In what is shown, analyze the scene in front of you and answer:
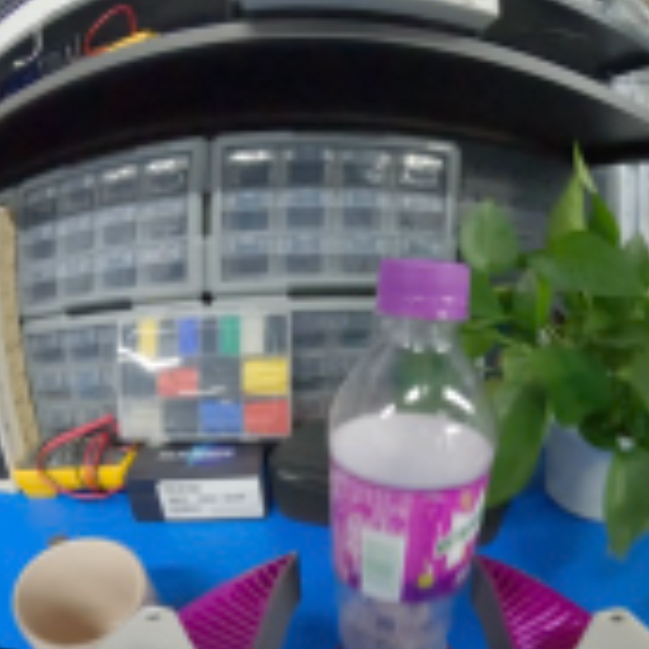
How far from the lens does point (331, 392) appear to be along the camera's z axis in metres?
0.483

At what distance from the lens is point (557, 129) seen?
465mm

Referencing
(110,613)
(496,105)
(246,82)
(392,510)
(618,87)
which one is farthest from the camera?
(618,87)

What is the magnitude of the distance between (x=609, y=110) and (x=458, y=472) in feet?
1.440

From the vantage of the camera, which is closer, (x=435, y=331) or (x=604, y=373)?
(x=435, y=331)

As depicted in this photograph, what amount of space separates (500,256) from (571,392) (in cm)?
13.9

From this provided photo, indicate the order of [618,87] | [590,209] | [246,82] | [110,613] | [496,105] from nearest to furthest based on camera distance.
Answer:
[110,613] < [590,209] < [246,82] < [496,105] < [618,87]

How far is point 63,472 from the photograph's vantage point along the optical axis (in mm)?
368

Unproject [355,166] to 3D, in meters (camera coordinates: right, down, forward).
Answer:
(0.029, -0.177, 0.434)

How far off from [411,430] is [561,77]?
381mm

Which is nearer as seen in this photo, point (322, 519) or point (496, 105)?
point (322, 519)

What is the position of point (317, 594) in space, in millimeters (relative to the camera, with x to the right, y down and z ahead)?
(-11, 200, 262)

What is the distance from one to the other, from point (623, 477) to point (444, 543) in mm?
144

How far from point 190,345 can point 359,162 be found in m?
0.265

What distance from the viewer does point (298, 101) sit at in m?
0.481

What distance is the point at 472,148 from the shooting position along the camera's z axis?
0.590 metres

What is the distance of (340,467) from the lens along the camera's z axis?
0.133m

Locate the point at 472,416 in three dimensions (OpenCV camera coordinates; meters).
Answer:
(0.047, 0.028, 0.123)

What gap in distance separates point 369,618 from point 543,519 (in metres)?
0.284

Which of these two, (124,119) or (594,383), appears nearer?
(594,383)

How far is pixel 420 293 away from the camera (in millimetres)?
120

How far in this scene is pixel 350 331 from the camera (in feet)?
1.543

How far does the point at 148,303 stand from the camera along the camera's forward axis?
1.451ft
